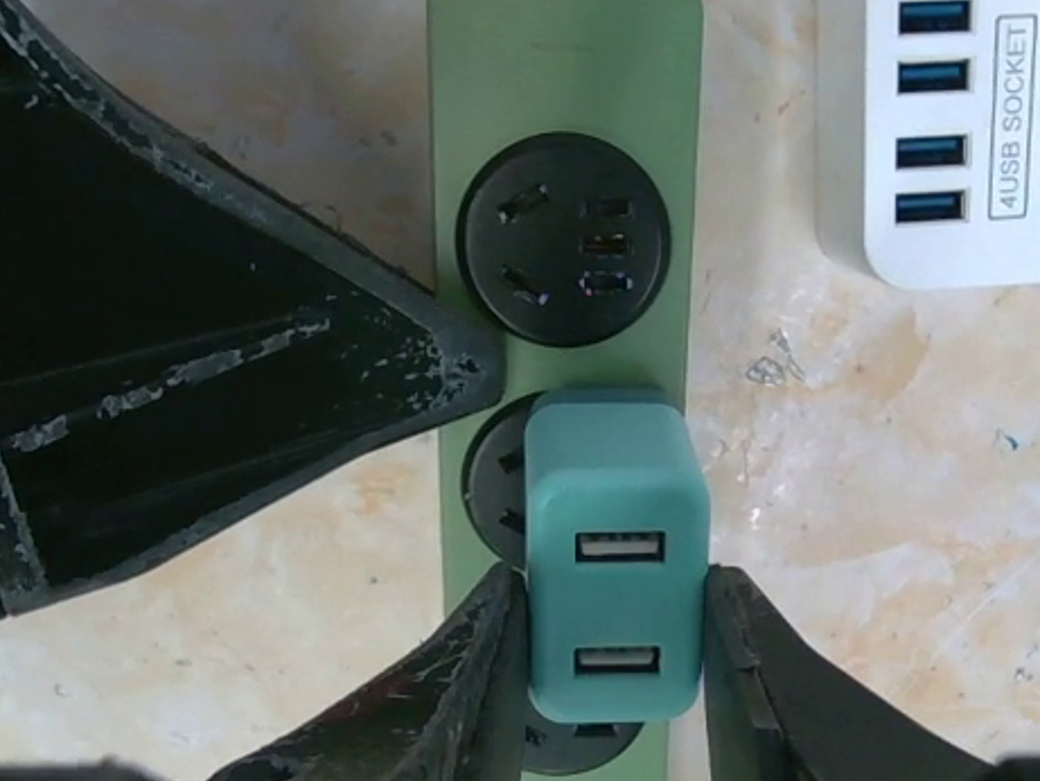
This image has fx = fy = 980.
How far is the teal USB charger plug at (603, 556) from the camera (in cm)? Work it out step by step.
Physical size ~ 2.5 cm
Endpoints: (526, 556), (707, 556)
Size in the image = 707 - 526 = 181 px
Depth = focal length * physical size / size in the image = 980 * 2.5 / 181 = 13.5 cm
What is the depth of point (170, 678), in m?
0.221
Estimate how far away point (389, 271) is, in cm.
15.0
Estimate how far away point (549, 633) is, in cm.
13.8
